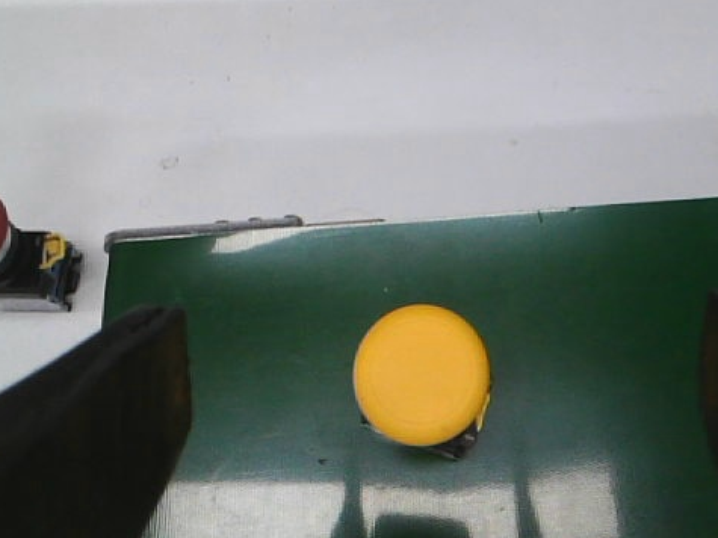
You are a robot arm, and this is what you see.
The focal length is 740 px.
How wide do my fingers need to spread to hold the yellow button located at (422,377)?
Approx. 36 millimetres
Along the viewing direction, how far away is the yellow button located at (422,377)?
Approx. 196 millimetres
